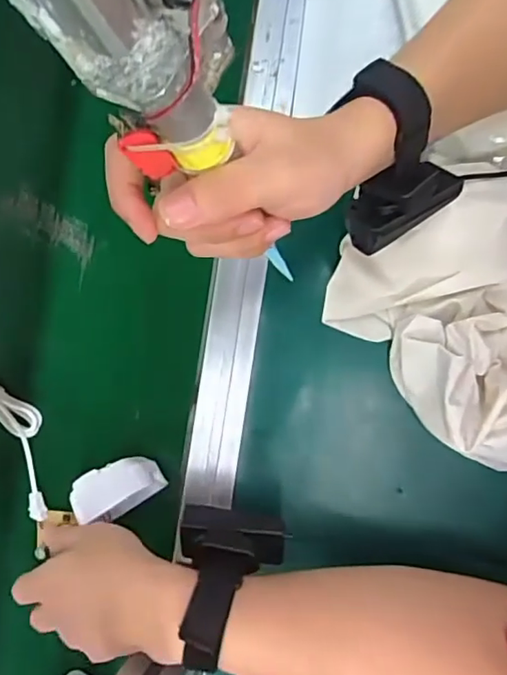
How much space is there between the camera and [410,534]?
0.416 meters

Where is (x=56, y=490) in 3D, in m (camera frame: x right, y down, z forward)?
(-0.165, 0.128, 0.450)

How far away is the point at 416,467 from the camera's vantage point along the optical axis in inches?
16.86

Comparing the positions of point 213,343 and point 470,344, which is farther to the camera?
point 213,343

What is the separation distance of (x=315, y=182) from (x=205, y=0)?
0.092 meters

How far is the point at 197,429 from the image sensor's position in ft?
1.449

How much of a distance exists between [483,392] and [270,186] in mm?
227

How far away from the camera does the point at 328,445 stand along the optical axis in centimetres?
43.7

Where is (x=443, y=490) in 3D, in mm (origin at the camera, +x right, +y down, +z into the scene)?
(142, 115, 423)

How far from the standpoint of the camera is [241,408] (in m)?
0.436

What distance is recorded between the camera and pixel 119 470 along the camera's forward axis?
409 millimetres

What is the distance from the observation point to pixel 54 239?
1.546 feet

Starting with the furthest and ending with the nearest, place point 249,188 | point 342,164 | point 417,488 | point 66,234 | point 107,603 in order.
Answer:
1. point 66,234
2. point 417,488
3. point 107,603
4. point 342,164
5. point 249,188

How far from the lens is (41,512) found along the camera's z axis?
16.94 inches

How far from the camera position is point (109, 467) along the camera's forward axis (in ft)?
1.351

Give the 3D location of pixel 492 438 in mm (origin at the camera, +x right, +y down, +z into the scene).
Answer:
(153, 65, 364)

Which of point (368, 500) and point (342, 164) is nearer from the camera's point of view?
point (342, 164)

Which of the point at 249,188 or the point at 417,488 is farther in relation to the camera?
the point at 417,488

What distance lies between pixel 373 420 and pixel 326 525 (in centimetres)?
8.8

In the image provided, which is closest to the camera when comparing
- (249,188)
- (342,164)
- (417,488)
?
(249,188)

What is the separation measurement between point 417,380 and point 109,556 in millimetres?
237

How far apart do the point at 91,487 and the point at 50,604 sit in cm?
8.1

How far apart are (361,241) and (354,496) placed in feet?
0.653
